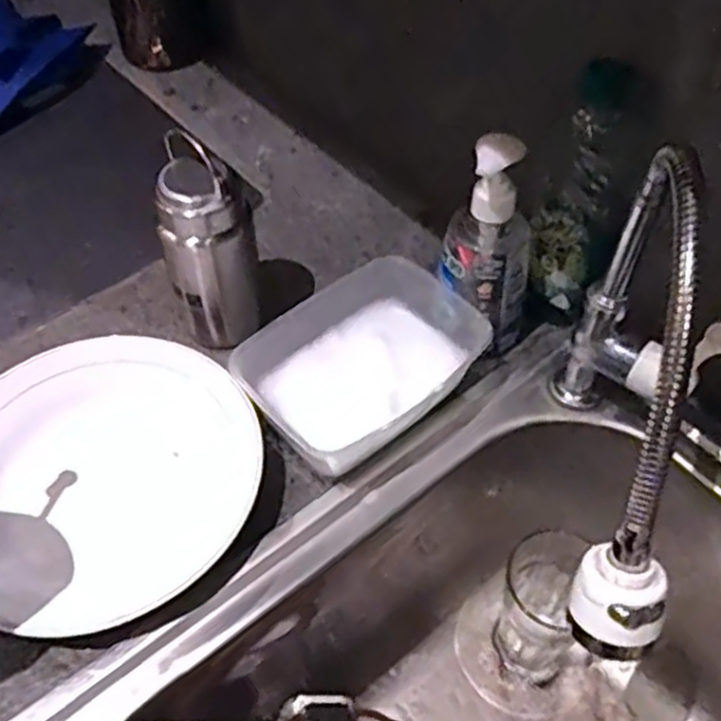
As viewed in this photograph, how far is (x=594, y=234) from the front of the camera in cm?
57.4

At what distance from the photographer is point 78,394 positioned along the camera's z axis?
568mm

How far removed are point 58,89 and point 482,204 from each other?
543 millimetres

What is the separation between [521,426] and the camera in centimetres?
57.4

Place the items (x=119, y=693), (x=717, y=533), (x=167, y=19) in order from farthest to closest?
(x=167, y=19)
(x=717, y=533)
(x=119, y=693)

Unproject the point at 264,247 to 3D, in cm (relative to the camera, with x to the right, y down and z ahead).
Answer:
(-8.8, -10.4, 69.6)

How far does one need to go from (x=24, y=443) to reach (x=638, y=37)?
0.506 metres

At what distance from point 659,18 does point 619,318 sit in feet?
0.630

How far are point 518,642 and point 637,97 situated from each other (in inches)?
18.38

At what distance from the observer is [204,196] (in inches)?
20.62

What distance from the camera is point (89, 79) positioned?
0.840 metres

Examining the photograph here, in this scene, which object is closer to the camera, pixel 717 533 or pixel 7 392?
pixel 7 392

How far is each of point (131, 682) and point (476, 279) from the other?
35.5 cm

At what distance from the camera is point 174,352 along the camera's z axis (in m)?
0.592

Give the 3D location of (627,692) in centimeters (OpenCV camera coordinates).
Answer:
(24.8, 30.7, 70.2)

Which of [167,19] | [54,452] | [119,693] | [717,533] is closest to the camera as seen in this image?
[119,693]

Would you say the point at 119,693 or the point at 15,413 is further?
the point at 15,413

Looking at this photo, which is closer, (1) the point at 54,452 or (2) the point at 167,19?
(1) the point at 54,452

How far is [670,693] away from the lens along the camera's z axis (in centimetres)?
69.7

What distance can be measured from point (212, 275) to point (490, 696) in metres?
0.467

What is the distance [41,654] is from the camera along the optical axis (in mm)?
479

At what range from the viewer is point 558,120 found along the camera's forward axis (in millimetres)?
537

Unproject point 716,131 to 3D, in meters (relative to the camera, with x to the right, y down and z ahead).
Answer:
(0.226, -0.145, 0.481)
